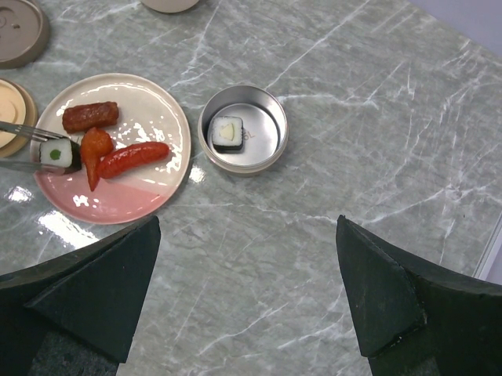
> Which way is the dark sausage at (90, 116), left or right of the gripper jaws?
Left
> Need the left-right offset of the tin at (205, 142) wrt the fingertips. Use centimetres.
Left 6.0 cm
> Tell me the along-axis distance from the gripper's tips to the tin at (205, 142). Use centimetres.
20.8 cm
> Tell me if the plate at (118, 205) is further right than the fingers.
No
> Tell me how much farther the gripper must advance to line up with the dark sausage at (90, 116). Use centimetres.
24.5 cm
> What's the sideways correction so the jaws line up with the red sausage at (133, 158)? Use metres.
Left 0.153 m
